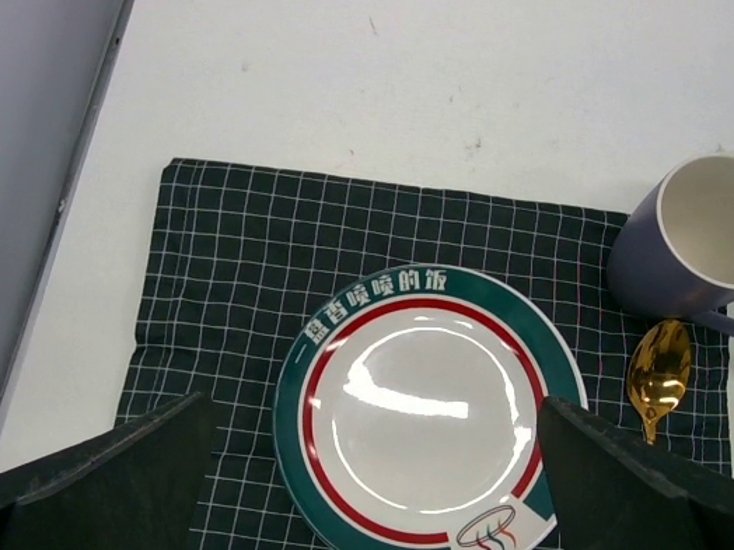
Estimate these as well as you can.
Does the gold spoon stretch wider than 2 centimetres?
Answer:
yep
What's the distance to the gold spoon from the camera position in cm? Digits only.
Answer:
35.2
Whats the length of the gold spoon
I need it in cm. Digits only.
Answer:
7.5
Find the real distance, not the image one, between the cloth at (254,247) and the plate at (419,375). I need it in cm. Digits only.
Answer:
14.4
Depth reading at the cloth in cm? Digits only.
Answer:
37.6
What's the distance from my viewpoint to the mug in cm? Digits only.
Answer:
33.3
